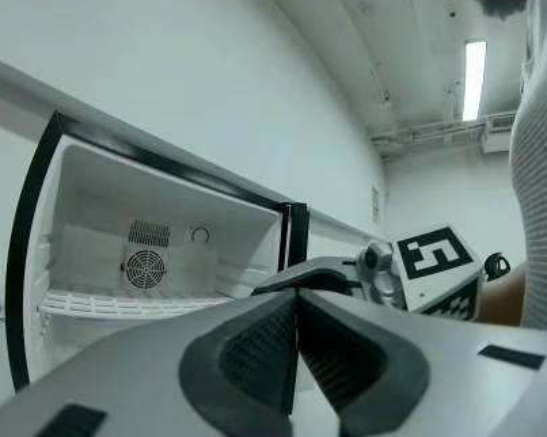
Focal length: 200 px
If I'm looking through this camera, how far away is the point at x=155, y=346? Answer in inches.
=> The point at x=155, y=346 sits about 2.2in away.
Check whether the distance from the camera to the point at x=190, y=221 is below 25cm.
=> no
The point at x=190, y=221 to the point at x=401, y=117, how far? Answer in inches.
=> That's roughly 123.1in.
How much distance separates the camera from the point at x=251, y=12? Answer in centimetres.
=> Its depth is about 100.1cm.
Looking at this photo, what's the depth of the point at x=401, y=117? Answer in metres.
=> Depth: 2.383m.
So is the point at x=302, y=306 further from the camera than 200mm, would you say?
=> no
